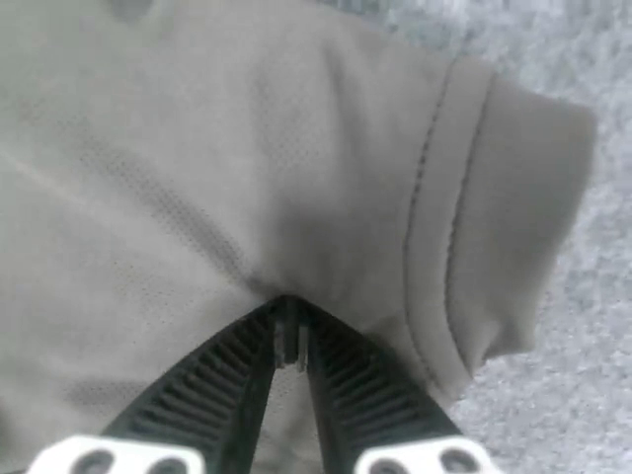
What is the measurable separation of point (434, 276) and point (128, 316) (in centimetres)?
8.7

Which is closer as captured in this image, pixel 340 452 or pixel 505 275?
pixel 340 452

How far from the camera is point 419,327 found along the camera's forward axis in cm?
12.6

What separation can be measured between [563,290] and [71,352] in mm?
139

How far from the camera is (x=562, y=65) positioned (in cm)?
10.0

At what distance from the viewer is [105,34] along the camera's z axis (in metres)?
0.102

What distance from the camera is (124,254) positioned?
0.121m

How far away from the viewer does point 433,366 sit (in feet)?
0.425

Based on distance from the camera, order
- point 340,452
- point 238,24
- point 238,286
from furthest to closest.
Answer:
point 238,286 > point 238,24 > point 340,452

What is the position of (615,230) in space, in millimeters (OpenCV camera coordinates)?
(75, -2, 115)

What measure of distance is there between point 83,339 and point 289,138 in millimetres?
83

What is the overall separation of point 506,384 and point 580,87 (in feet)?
0.276

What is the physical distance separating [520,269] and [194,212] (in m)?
0.087

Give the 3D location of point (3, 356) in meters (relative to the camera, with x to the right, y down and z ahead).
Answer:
(-0.092, 0.034, 0.126)

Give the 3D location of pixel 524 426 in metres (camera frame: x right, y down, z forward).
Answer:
(0.062, 0.059, 0.139)

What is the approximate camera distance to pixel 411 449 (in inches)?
2.97

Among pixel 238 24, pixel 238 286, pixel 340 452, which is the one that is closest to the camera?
pixel 340 452

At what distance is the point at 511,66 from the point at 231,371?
92 millimetres

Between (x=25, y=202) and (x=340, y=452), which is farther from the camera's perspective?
(x=25, y=202)

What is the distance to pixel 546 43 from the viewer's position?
98 millimetres

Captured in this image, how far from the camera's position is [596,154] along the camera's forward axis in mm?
108

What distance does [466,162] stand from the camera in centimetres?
11.0

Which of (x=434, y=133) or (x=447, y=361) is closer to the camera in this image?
(x=434, y=133)
